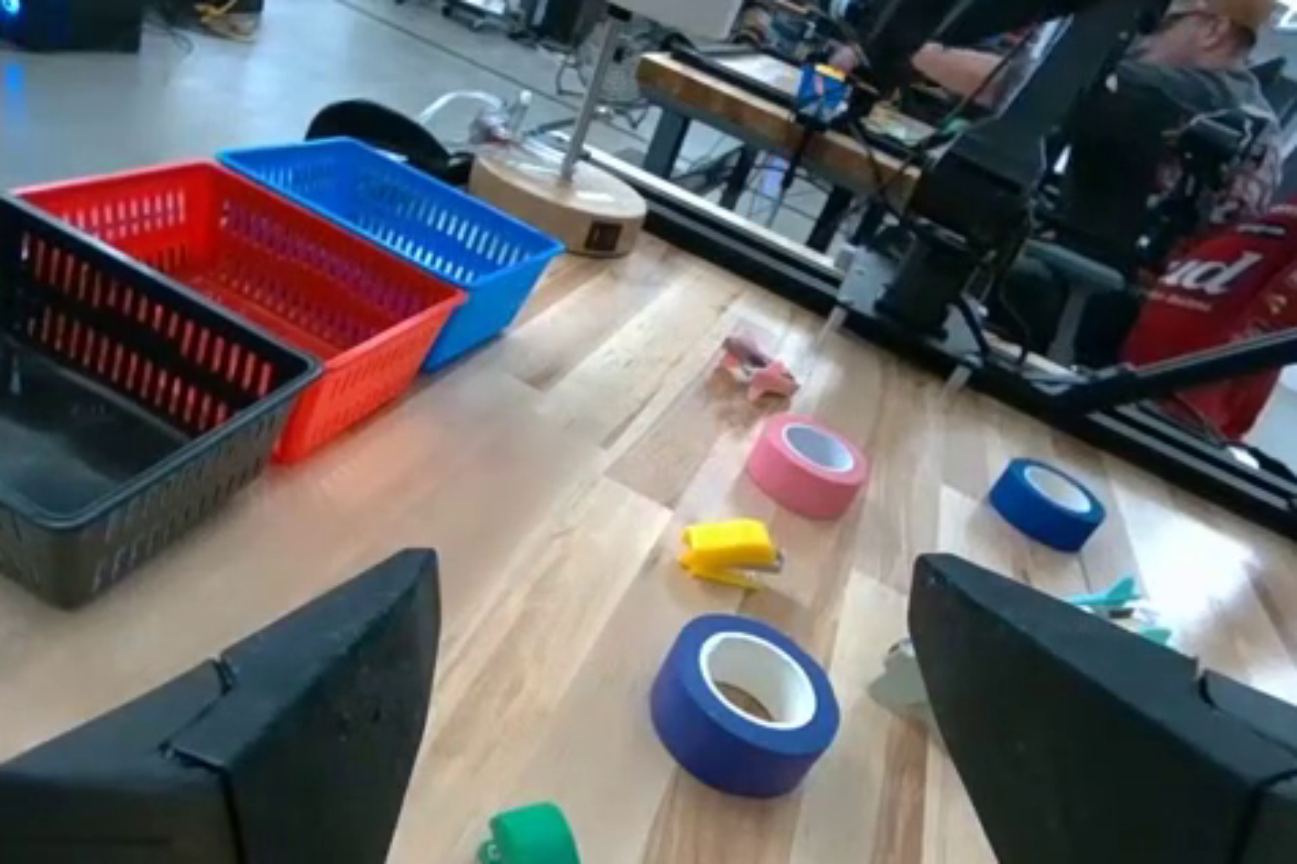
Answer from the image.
- Suppose a depth sensor's output is colored so far things are bright and near things are dark. Which of the pink tape roll @ x=807, y=464 or the blue tape roll @ x=742, y=750 shows up darker?
- The blue tape roll.
- If the two were slid sideways, each keeping its distance from the camera, until they overlapped in the picture, which of the blue tape roll @ x=742, y=750 or the pink tape roll @ x=807, y=464 would be on top?
- The blue tape roll.
- Where would the basket @ x=9, y=380 land, bottom or top, once the image is given a quarter-turn counterclockwise?
- Bottom.
